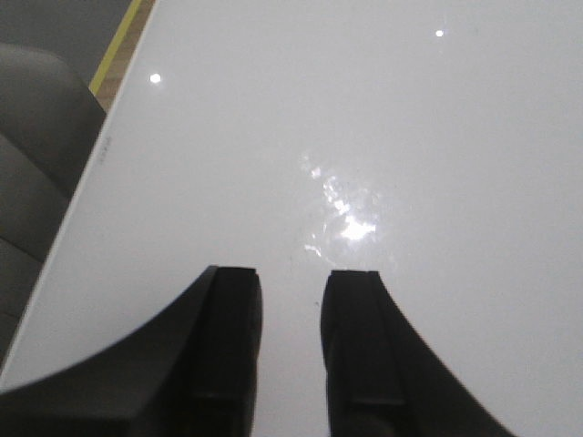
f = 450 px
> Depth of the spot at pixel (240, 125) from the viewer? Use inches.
21.0 in
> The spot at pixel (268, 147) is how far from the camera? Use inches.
19.8 in
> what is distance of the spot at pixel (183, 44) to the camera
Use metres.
0.660 m
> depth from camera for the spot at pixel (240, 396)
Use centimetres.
7.5 cm
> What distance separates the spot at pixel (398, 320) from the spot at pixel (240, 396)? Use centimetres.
3.7 cm
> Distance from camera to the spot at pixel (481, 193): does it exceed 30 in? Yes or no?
No
